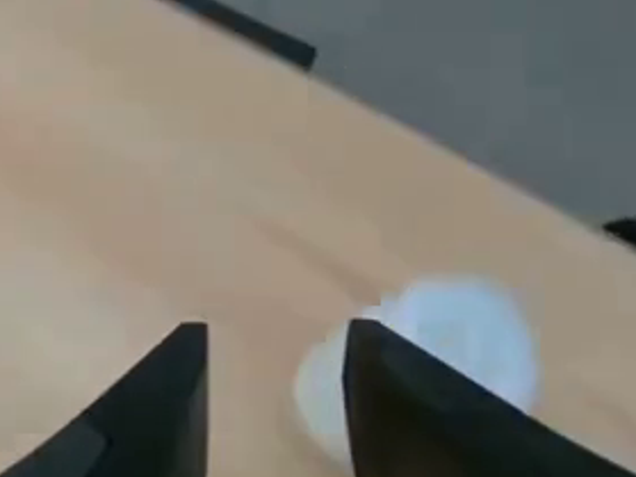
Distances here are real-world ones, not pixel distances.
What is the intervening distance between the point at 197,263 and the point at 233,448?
4.8cm

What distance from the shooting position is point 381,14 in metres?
1.340

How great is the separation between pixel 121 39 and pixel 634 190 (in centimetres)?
132.8

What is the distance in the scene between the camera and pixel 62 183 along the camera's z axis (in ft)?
0.620

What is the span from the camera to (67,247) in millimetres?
184

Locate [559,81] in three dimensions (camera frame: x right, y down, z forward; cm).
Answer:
(43.3, -28.8, 142.2)

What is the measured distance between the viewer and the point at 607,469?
0.068 m

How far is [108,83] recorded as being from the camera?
0.664 ft

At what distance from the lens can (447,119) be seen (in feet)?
4.307

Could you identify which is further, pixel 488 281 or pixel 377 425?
pixel 488 281

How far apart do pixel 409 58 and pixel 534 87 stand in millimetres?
243

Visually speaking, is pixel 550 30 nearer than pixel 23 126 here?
No

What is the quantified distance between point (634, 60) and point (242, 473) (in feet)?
4.953

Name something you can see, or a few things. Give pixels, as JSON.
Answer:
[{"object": "pale bottle", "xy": [438, 350]}]

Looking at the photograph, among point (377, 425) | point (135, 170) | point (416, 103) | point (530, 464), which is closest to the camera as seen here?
point (530, 464)

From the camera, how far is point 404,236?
21.5 centimetres

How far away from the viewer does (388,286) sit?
20.8 cm

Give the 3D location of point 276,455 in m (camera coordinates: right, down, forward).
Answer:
(-0.011, 0.053, 0.183)
